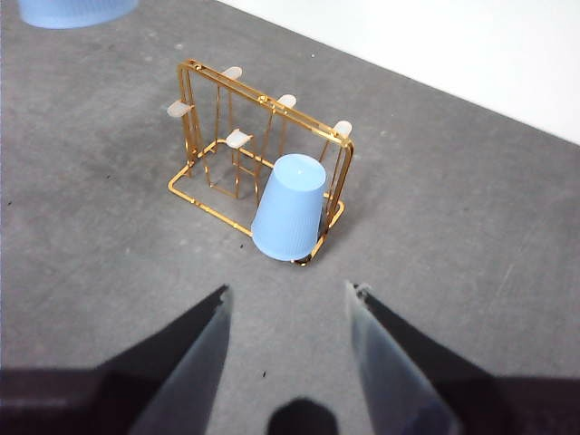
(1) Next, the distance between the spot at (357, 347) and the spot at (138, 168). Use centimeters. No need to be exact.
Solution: It comes to 53 cm.
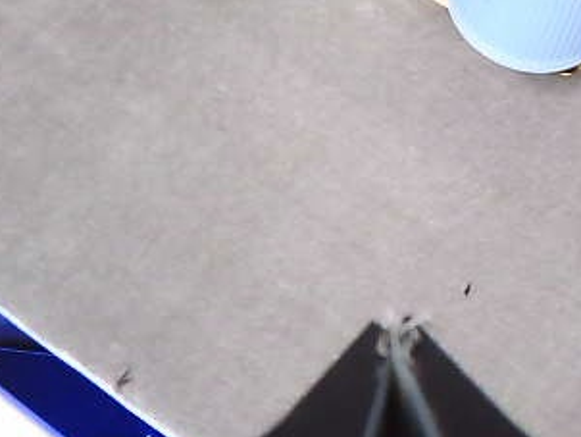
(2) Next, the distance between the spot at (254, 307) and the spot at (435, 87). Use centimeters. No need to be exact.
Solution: It comes to 14 cm.
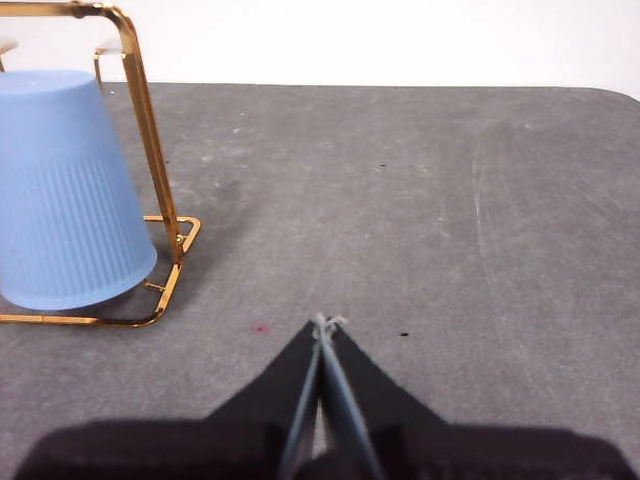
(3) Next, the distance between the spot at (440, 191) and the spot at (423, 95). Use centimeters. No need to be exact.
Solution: It comes to 29 cm.
